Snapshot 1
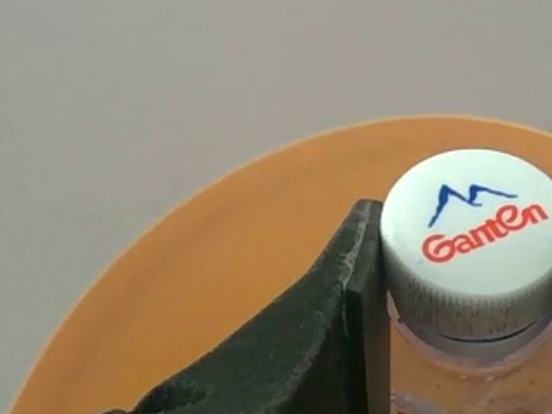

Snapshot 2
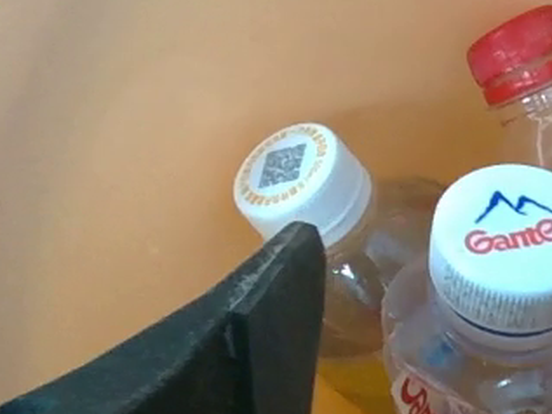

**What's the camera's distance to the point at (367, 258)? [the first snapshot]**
12.1cm

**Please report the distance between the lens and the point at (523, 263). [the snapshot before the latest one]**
11.9cm

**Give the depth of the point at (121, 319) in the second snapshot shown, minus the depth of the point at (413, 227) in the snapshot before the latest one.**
4.6cm

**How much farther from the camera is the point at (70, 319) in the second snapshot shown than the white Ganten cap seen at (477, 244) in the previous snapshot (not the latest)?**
4.6cm

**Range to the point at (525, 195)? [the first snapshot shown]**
12.7cm

